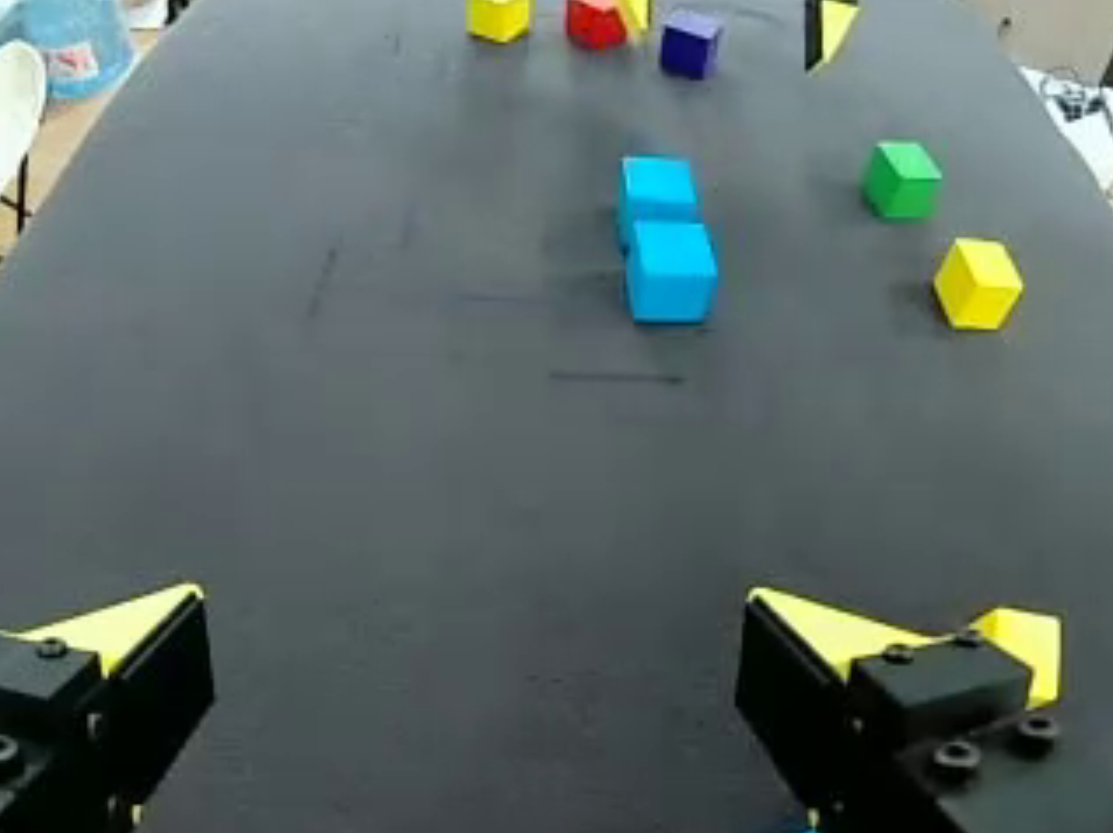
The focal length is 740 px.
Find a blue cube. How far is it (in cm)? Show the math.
Position in the image: (673, 264)
Edge pixels: (672, 222), (672, 323)
Apparent span = 323 - 222 = 101 px
True span ≈ 4.2 cm
Distance from the camera = focal length × true span / apparent span = 740 × 4.2 / 101 = 30.8 cm
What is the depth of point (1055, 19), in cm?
141.5
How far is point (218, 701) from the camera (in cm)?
20.5
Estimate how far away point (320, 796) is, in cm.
18.7
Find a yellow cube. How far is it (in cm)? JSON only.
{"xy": [978, 281], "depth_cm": 27.5}
